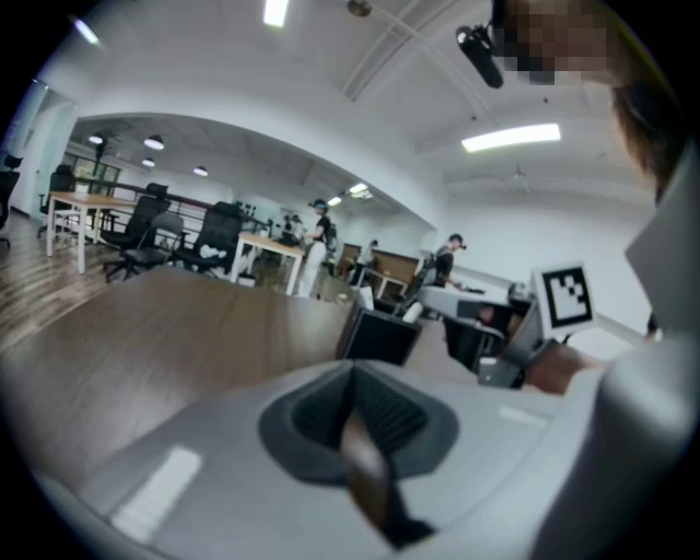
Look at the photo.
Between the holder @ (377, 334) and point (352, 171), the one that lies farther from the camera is point (352, 171).
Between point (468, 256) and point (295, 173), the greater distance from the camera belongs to point (295, 173).
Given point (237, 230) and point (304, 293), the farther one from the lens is point (304, 293).
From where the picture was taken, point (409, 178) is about 2.6 m away.
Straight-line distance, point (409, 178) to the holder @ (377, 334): 3.3 m.
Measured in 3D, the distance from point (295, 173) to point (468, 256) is 5.2 m.
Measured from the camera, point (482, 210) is 2.6 m away.
